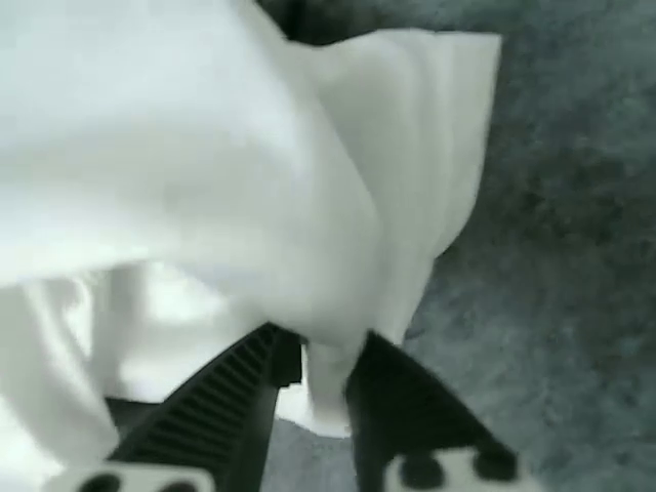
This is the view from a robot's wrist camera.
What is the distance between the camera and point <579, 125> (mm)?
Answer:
141
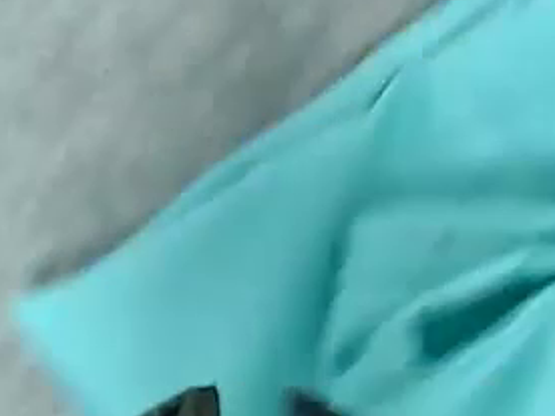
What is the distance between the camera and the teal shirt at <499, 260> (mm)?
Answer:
240
